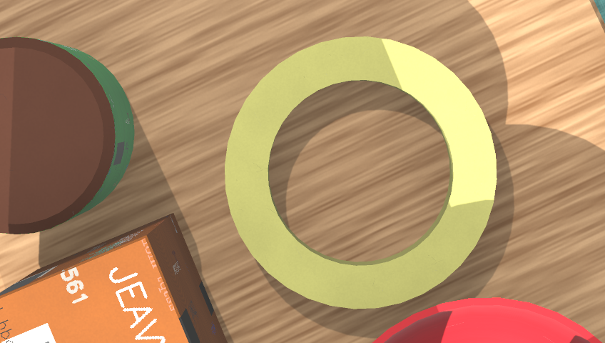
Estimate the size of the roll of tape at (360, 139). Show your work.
Real span ≈ 11.1 cm
Endpoints: (360, 36), (360, 308)
Span in the image = 308 - 36 = 272 px
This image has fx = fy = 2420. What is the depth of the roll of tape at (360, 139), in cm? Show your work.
Distance from the camera = focal length · real span / span in the image = 2420 · 11.1 / 272 = 98.8 cm
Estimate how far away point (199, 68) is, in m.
1.01
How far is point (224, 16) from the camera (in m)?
1.01
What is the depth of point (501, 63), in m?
1.01
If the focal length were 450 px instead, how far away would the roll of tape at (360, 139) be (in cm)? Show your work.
Distance from the camera = focal length · real span / span in the image = 450 · 11.1 / 272 = 18.4 cm
